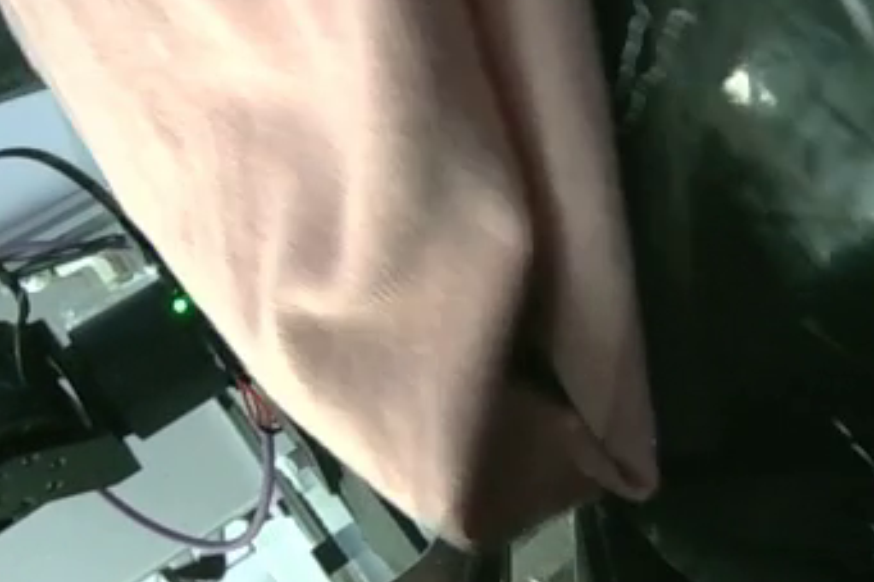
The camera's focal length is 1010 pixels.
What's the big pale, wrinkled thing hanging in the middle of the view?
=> a pink cloth
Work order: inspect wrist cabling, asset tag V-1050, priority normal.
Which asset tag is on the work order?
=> The asset tag is V-1050.
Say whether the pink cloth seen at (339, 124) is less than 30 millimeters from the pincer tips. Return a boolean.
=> False
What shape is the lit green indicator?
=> It's a small round dot.
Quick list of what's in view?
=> A draped pink cloth, a black box with a green light, some cables and a shiny dark surface.
